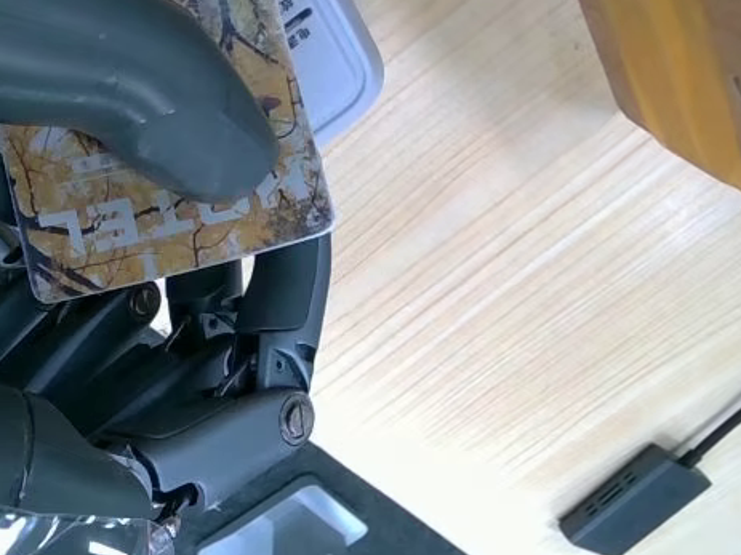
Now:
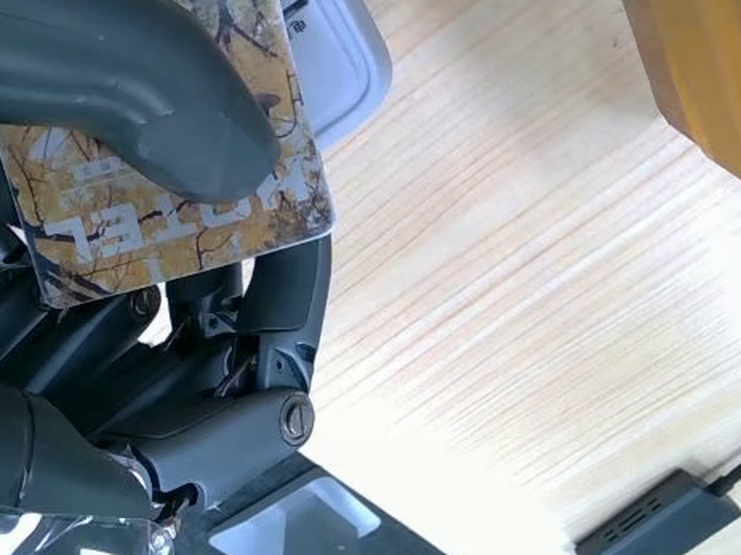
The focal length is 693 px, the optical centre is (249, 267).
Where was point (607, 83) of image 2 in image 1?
[571, 82]
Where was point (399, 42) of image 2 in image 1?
[387, 48]
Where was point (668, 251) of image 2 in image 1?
[632, 235]
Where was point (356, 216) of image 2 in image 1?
[350, 208]
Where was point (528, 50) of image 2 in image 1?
[501, 53]
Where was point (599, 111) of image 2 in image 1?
[565, 107]
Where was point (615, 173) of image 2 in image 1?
[581, 163]
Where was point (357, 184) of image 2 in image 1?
[351, 178]
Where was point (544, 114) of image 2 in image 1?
[517, 110]
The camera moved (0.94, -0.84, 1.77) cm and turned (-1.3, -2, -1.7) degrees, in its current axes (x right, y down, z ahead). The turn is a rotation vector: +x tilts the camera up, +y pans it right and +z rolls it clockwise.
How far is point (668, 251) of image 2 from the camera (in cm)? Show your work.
Match in image 1: (632, 235)
Lens distortion: small
Without the rotation = (632, 235) rotated by (1.3, 2, 1.7) degrees = (666, 230)
Parallax in y = 230 − 251 = -21 px
Pixels from centre = 230 − 267 = -37 px
Depth = (focal length × move down − pixels from centre × move ahead) ÷ parallax = (693 × (-0.84) − (-37) × 1.77) ÷ (-21) = (-582.12 − (-65.49)) ÷ (-21) = -516.63 ÷ (-21) = 24.6 cm
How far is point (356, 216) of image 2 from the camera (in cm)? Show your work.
Match in image 1: (350, 208)
Lens distortion: small
Without the rotation = (350, 208) rotated by (1.3, 2, 1.7) degrees = (377, 195)
Parallax in x = 377 − 356 = 21 px
Pixels from centre = 377 − 249 = 128 px
Depth = (focal length × move right − pixels from centre × move ahead) ÷ parallax = (693 × 0.94 − 128 × 1.77) ÷ 21 = (651.42 − 226.56) ÷ 21 = 424.86 ÷ 21 = 20.2 cm
